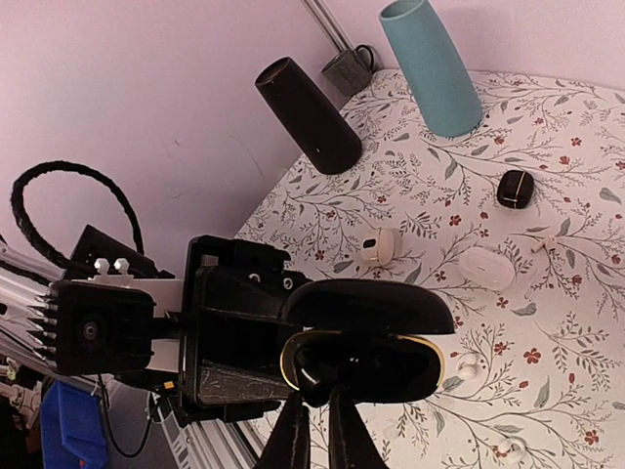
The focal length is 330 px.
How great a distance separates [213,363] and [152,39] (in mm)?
620

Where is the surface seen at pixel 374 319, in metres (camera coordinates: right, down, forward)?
(0.017, 0.024, 0.091)

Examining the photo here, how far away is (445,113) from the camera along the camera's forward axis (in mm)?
442

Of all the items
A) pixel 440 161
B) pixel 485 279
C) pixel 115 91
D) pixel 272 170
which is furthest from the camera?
pixel 272 170

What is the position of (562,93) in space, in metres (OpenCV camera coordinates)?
(0.392, -0.219, 0.391)

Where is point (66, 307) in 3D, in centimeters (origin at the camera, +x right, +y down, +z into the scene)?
(-8.8, 2.6, 9.4)

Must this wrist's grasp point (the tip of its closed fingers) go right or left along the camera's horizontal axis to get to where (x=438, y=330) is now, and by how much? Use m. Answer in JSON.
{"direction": "right", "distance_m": 0.035}

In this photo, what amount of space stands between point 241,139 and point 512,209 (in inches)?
21.52

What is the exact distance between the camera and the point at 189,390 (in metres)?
0.144

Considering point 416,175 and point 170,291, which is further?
point 416,175

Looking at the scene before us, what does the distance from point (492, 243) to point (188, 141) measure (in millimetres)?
571

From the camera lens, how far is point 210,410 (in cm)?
14.7

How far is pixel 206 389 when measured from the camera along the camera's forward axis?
137 mm

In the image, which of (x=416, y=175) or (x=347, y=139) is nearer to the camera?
(x=416, y=175)

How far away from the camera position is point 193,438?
17.09 inches

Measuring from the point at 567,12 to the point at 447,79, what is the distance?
0.749 ft

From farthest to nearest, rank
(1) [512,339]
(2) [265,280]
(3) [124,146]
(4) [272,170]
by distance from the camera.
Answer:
(4) [272,170]
(3) [124,146]
(1) [512,339]
(2) [265,280]

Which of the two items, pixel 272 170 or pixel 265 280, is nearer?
pixel 265 280

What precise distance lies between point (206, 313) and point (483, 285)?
0.966 ft

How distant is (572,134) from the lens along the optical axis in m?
0.351

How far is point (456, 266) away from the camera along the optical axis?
36.8 centimetres

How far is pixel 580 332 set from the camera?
0.242 metres

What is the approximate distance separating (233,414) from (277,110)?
1.474ft

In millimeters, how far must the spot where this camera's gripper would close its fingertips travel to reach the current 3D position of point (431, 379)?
37

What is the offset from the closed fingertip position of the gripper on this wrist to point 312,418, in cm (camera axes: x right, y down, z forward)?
(-0.2, 17.1, 26.6)

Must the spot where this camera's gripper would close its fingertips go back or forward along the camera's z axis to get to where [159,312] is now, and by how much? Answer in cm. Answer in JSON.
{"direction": "forward", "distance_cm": 6.2}

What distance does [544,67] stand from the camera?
0.416 metres
